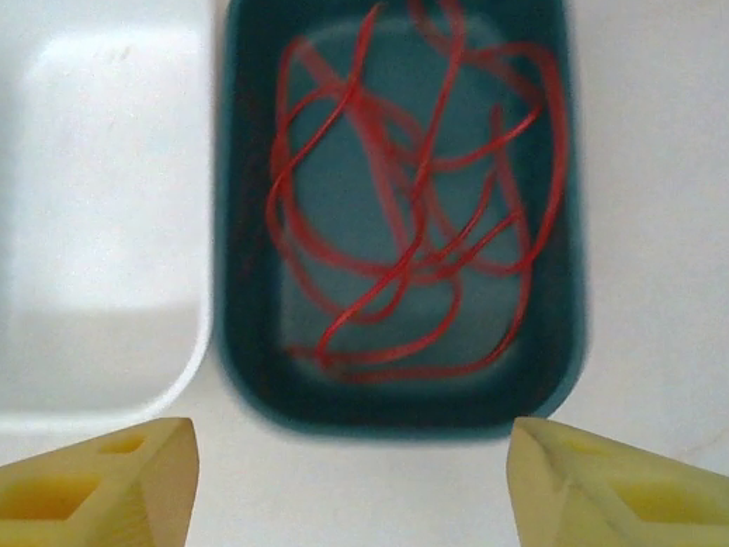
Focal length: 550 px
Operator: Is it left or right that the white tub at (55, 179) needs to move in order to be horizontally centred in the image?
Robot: right
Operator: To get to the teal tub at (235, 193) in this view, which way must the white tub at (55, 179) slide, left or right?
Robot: right
